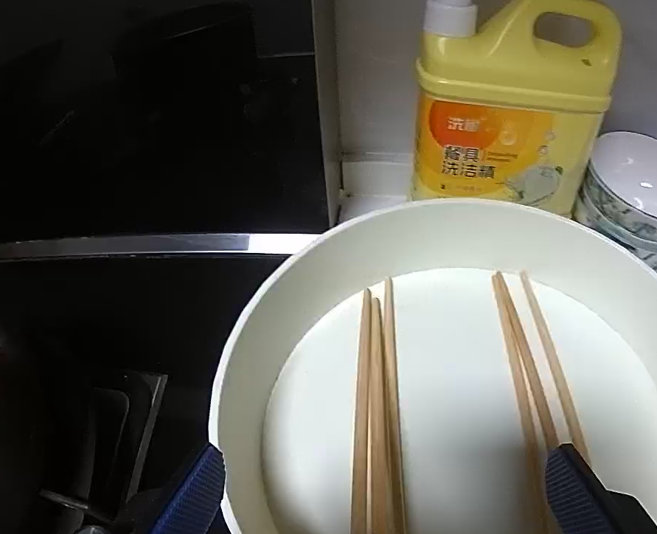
Query: Now determine: the point at column 540, row 452 or the point at column 532, row 266, which is farther from the camera?
Result: point at column 532, row 266
Query: The point at column 596, row 326 vs the point at column 253, row 494, which is nearer the lens?
Result: point at column 253, row 494
Query: Estimate the camera's range to the point at column 428, row 332. Report lengths in cm. Digits only.
Result: 29.2
Query: What's the camera depth reading for the point at column 648, row 186? Report lengths in cm. Digits only.
Result: 29.9
Query: Could you estimate how far the point at column 614, row 170 is from the camera? Report lengths in cm. Digits only.
Result: 30.7
